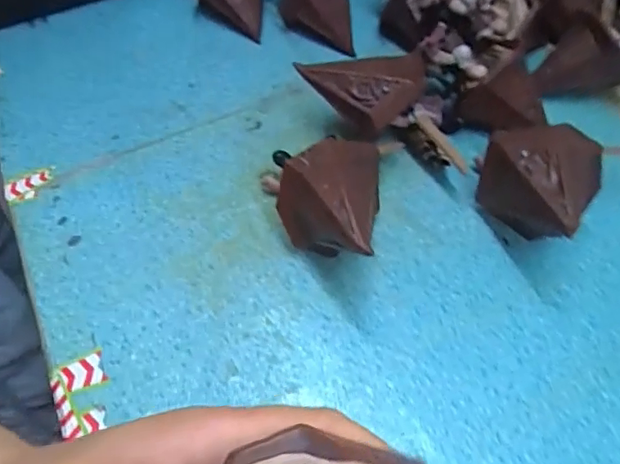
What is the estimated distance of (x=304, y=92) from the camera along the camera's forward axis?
0.395 m

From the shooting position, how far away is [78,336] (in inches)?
11.10

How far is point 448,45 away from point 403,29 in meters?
0.106

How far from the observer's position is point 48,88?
406 mm

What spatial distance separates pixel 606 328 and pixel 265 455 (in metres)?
0.216

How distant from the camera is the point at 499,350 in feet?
0.912

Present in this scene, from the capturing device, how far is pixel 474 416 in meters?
0.257

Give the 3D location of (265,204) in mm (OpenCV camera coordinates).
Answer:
(-27, -17, 331)

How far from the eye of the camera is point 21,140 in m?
0.366

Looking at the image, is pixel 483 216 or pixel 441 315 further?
pixel 483 216

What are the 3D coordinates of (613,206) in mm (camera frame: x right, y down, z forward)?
(189, -16, 339)

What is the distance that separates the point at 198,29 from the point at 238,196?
18.9 cm

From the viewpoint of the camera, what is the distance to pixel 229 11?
0.438 m

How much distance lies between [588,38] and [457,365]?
239 mm

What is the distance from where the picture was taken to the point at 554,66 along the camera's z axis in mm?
374

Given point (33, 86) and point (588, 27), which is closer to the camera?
point (588, 27)

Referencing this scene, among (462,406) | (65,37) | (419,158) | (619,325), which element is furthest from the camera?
(65,37)

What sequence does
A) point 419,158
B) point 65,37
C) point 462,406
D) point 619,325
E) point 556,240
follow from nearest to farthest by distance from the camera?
point 462,406 → point 619,325 → point 556,240 → point 419,158 → point 65,37

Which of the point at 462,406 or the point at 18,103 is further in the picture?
the point at 18,103

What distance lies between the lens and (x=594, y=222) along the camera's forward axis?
1.079 feet

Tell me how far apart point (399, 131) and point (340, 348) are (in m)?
0.147

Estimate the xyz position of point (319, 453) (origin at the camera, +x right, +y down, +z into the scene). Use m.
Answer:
(0.003, 0.064, 0.156)

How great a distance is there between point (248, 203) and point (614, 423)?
0.225 m
